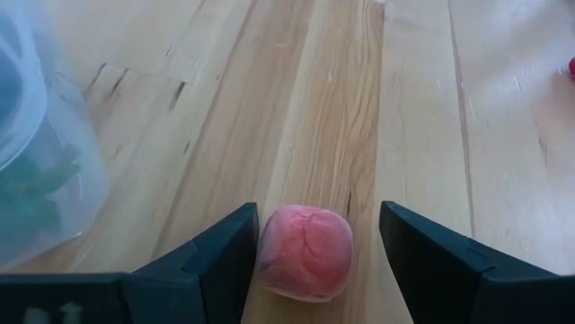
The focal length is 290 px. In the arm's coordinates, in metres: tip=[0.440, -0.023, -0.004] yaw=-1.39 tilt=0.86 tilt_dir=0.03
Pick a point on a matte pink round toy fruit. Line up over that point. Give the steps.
Matte pink round toy fruit: at (306, 251)
Going straight down, the gripper lands at: (317, 215)
Offset right in the image: about -0.007 m
Offset up in the image: about -0.016 m
Image right, in the arm's axes = (cos(yaw), sin(yaw)) = (cos(-1.39), sin(-1.39)) = (0.180, -0.984)
Image up, in the arm's axes = (-sin(yaw), cos(yaw)) = (0.984, 0.180)
Move = offset right * image right + offset up * image up = -0.007 * (0.180, -0.984) + (-0.016) * (0.984, 0.180) = (-0.017, 0.004) m
New position = tip + move = (0.440, -0.023) + (-0.017, 0.004) = (0.423, -0.019) m
Distance to move = sqrt((-0.017)^2 + 0.004^2) = 0.017 m
Lined up to begin with (within 0.02 m)? 0.017 < 0.02, so yes
